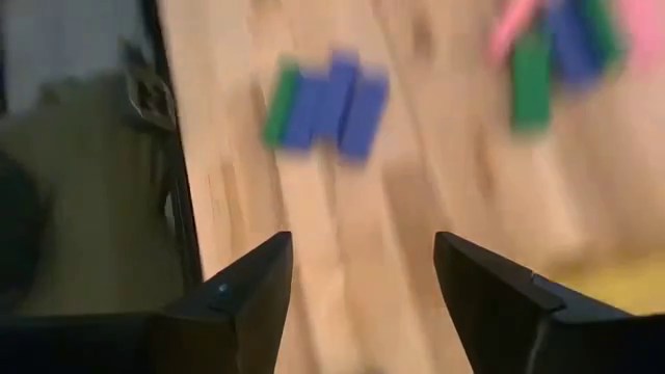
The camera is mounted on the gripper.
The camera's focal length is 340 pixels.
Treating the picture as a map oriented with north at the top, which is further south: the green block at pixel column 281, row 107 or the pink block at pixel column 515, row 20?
the green block
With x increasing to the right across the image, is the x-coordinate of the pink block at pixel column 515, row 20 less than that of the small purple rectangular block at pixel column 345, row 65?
no
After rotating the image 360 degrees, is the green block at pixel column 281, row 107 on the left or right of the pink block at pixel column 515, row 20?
left
